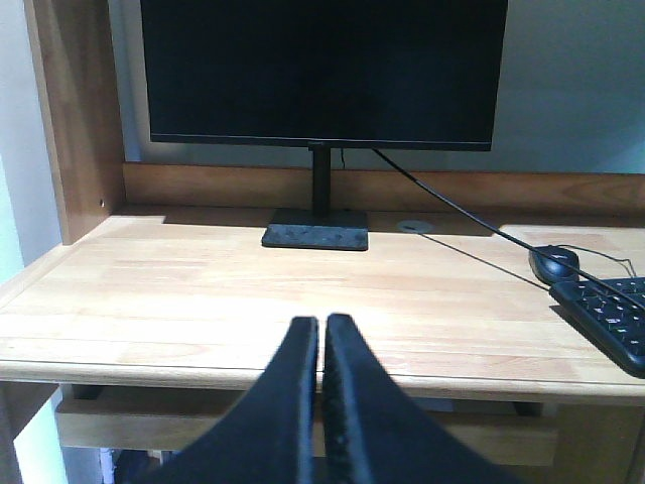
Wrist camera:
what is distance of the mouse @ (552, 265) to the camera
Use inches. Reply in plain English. In this image, the depth of the mouse @ (552, 265) is roughly 27.1in.
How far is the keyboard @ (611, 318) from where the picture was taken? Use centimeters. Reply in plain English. The keyboard @ (611, 318) is at a depth of 54.8cm.
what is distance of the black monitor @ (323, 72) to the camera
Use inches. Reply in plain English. The black monitor @ (323, 72) appears at a camera distance of 29.7in.
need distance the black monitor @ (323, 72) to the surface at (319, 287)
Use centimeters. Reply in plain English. The distance separating the black monitor @ (323, 72) and the surface at (319, 287) is roughly 32.4cm.
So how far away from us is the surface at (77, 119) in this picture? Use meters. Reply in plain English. The depth of the surface at (77, 119) is 0.777m.
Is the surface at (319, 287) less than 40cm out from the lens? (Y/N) N.
